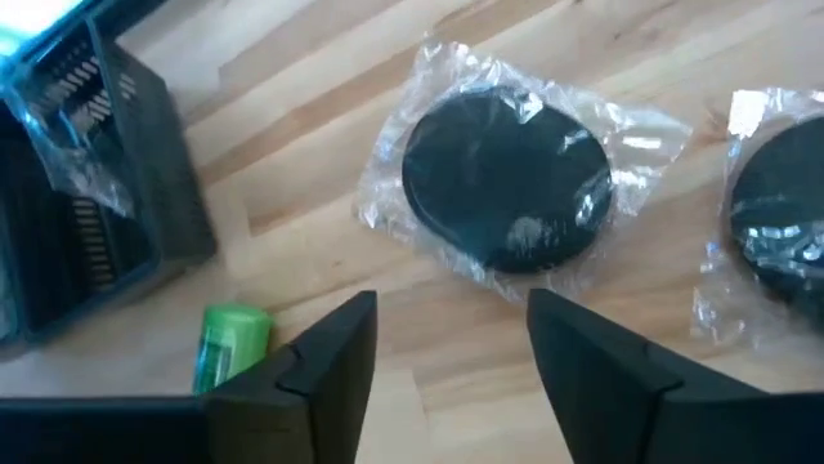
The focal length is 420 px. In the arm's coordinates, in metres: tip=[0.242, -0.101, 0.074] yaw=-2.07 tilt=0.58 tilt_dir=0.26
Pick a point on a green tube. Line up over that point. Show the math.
Green tube: at (236, 330)
Where the gripper would land: (521, 282)
Offset right in the image ≈ -0.143 m
Offset up in the image ≈ -0.028 m
Image right, in the arm's axes = (cos(yaw), sin(yaw)) = (cos(-2.07), sin(-2.07)) = (-0.479, -0.878)
Image up, in the arm's axes = (-sin(yaw), cos(yaw)) = (0.878, -0.479)
Move = offset right × image right + offset up × image up = -0.143 × (-0.479, -0.878) + (-0.028) × (0.878, -0.479) = (0.044, 0.139) m
Goal = tip + move = (0.242, -0.101) + (0.044, 0.139) = (0.286, 0.038) m
Distance to move = √(0.044² + 0.139²) = 0.146 m
Lined up before moving (within 0.02 m)? 0.146 ≥ 0.02, so no
